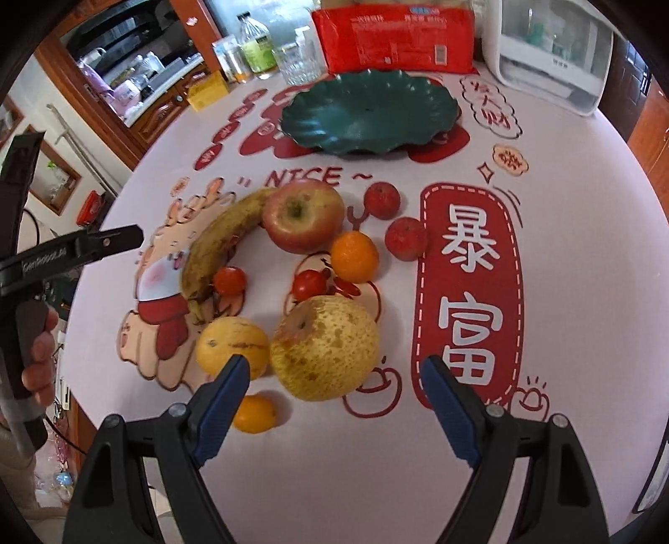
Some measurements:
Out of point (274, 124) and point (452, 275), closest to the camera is point (452, 275).
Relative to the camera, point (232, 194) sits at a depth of 0.276m.
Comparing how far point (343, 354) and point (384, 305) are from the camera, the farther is point (384, 305).
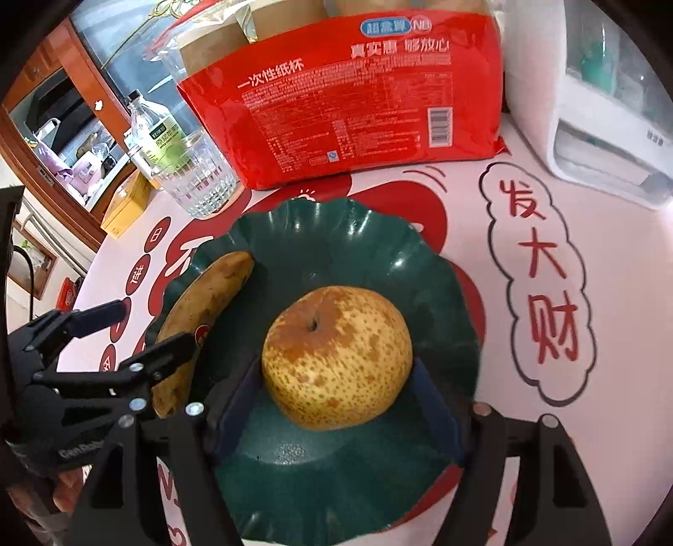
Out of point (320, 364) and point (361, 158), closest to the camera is point (320, 364).
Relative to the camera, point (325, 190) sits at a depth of 0.229m.
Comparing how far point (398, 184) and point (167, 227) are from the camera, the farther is point (167, 227).
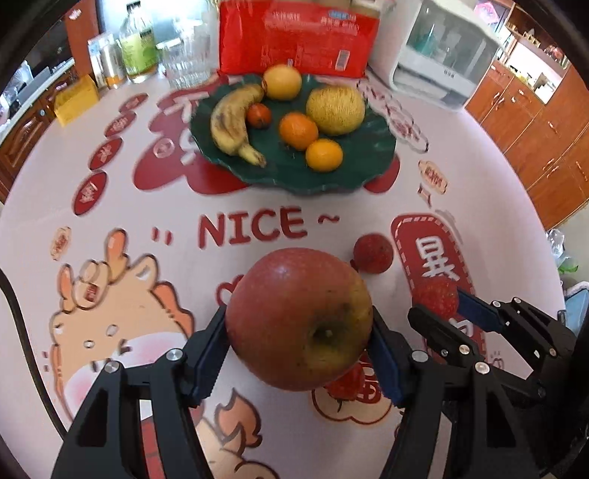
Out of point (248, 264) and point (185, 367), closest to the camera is point (185, 367).
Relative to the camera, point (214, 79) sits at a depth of 0.304m.
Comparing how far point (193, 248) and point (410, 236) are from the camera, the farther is point (410, 236).
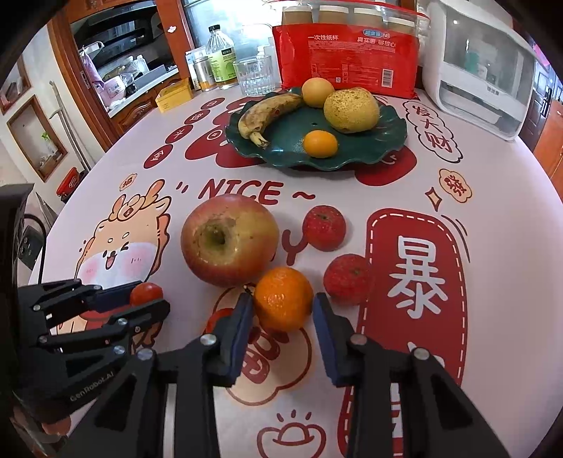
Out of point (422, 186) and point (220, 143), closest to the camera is point (422, 186).
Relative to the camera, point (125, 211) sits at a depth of 0.230m.
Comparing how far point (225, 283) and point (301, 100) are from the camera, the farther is point (301, 100).
